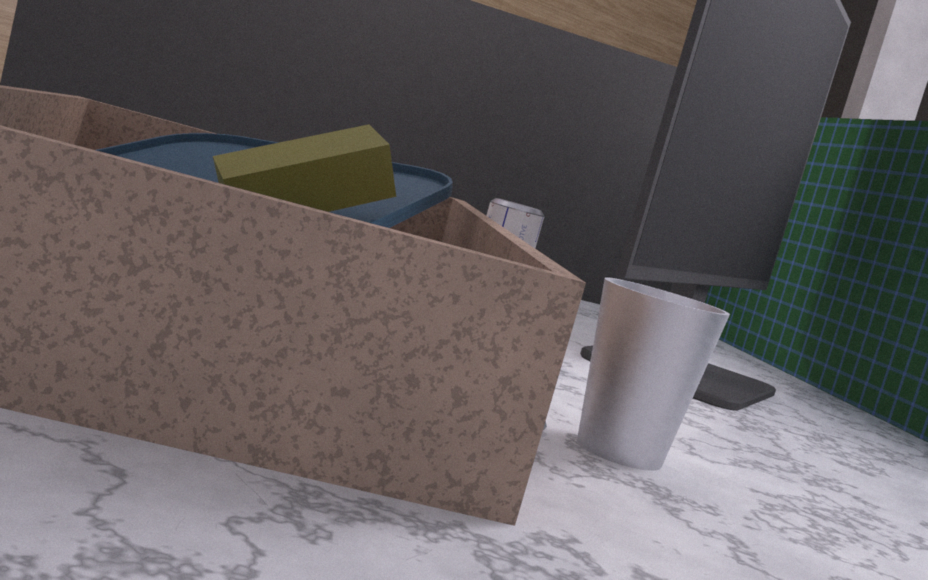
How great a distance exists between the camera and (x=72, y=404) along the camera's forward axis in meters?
0.444

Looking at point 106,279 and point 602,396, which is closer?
point 106,279

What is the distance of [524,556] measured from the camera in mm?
437

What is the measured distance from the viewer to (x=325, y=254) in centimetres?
44.5

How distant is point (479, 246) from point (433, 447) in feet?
0.986

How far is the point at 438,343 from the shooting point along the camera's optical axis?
45.6 cm

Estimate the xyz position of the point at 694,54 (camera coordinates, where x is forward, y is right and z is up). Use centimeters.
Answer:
(78.7, 18.1, 18.5)

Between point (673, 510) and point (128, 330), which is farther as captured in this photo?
point (673, 510)

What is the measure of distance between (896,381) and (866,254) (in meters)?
0.184

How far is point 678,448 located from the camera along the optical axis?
0.729m

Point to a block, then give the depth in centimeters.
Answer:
(315, 170), 66.2 centimeters

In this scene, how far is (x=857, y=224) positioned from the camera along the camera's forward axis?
129.3 centimetres

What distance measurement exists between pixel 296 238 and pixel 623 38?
4.566 metres

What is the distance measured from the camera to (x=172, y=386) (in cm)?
44.7

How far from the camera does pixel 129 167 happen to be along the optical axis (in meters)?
0.431

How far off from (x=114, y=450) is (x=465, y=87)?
1.119 meters

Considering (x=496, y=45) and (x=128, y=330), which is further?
(x=496, y=45)

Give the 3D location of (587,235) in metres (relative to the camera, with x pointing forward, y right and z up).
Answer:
(1.561, 0.193, 0.084)
